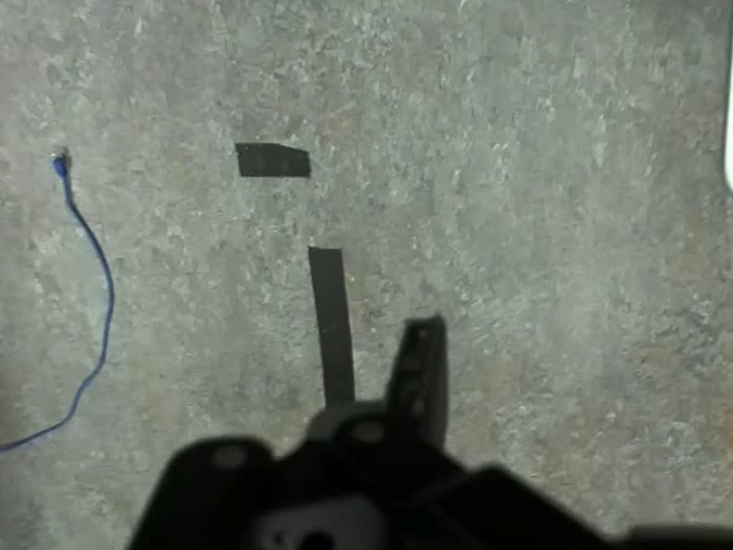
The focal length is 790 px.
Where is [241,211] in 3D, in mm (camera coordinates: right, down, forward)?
(-167, -88, 1139)

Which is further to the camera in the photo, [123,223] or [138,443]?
[138,443]

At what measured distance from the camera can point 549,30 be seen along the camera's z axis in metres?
0.933

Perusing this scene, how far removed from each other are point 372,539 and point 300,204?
101.0 centimetres

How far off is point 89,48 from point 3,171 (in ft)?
0.765

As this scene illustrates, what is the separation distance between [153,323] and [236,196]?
26.6 cm

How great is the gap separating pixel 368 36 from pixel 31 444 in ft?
3.010

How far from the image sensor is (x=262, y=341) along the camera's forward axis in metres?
1.249

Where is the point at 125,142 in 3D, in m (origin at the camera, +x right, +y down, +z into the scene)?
(-0.314, -0.178, 1.121)

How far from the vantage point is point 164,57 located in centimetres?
105.0

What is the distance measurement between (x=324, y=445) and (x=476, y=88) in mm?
918

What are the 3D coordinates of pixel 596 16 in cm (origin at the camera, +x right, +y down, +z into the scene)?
(27.3, -31.0, 91.2)

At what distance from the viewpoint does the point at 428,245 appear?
1111 mm

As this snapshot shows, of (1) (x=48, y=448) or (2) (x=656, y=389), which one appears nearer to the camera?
(2) (x=656, y=389)

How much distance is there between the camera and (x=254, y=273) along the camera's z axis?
1.187 m

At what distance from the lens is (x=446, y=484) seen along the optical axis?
0.099 meters

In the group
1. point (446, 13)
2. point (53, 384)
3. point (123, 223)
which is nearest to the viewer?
point (446, 13)

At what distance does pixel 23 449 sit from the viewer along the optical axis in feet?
4.764

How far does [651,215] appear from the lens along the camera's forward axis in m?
1.022

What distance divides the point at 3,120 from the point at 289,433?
2.004ft

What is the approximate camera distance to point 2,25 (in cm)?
106.9

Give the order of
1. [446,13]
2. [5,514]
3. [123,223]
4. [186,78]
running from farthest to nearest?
[5,514], [123,223], [186,78], [446,13]

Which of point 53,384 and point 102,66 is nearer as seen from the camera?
point 102,66
